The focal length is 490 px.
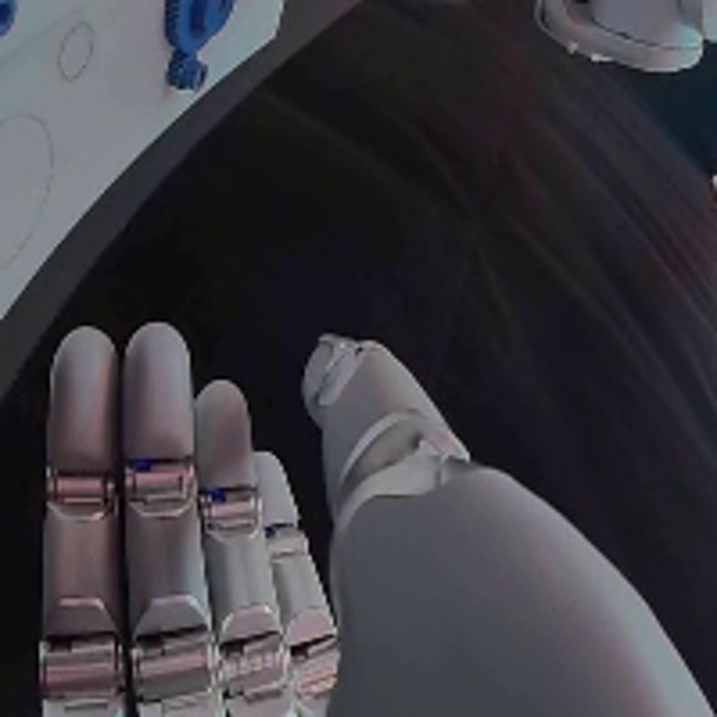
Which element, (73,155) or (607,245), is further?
(607,245)

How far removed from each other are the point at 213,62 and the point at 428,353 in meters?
0.477

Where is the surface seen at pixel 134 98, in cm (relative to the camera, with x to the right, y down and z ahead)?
(-13.2, -13.2, 27.4)

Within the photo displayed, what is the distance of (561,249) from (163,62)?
103.7 cm

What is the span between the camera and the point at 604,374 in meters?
0.963

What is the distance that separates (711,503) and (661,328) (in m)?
0.438

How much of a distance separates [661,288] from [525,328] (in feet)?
2.640

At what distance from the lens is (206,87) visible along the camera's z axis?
0.361 metres

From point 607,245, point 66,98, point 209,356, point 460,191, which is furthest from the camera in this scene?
point 607,245

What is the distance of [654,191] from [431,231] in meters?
1.517

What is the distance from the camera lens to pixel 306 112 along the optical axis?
0.923 m

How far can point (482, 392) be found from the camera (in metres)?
0.755

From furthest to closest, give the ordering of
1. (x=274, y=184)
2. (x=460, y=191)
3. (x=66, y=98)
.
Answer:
(x=460, y=191)
(x=274, y=184)
(x=66, y=98)

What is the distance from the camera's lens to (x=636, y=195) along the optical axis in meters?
1.674

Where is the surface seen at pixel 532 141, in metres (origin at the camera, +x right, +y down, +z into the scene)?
(0.492, -0.541, 1.382)

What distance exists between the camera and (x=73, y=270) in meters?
0.300

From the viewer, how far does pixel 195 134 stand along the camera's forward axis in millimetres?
397

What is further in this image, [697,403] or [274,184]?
[697,403]

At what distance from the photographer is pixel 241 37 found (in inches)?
14.73

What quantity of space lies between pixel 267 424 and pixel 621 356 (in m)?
0.865

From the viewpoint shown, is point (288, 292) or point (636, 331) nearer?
point (288, 292)

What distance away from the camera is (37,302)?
270 mm

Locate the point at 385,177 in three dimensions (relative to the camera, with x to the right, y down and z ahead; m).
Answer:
(0.046, -0.277, 0.922)
